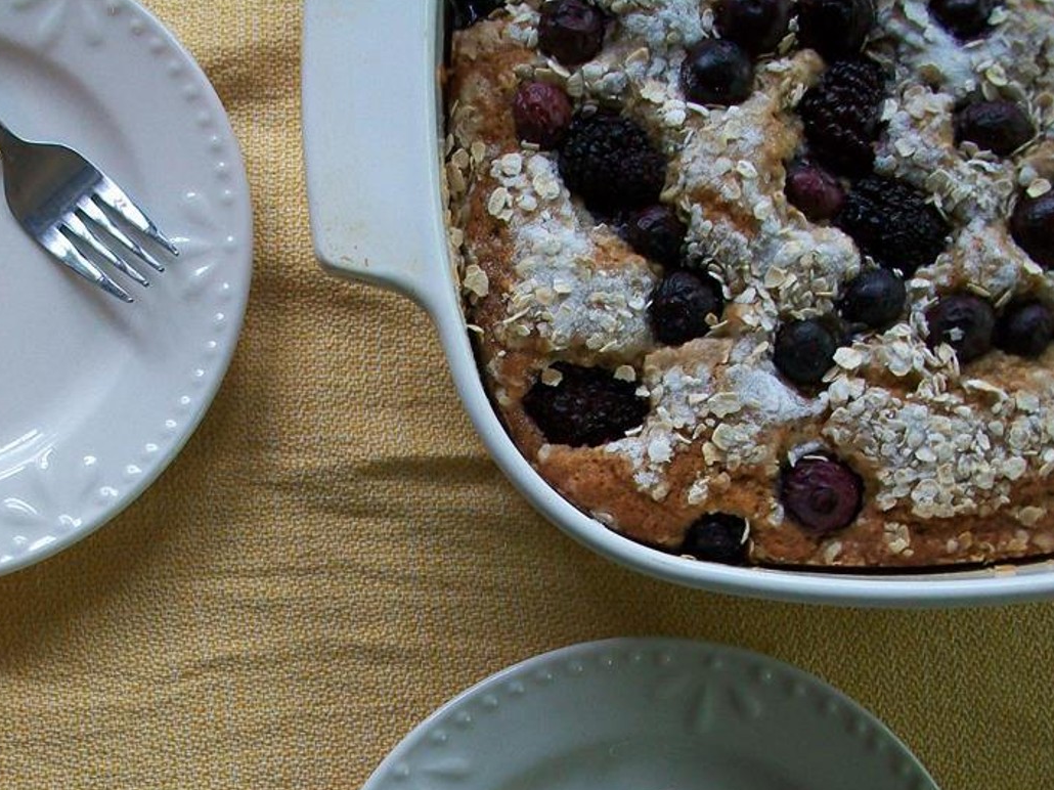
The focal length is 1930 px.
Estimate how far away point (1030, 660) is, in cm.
54.2
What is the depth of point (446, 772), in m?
0.520
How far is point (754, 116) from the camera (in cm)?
47.8
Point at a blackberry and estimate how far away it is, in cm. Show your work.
Location: (584, 406)
Endpoints: (521, 403), (646, 407)
Apparent span = sqrt((646 - 521)**2 + (407 - 403)**2) = 125 px
Actual span ~ 3.1 cm
Depth = focal length * actual span / apparent span = 1930 * 3.1 / 125 = 47.9 cm
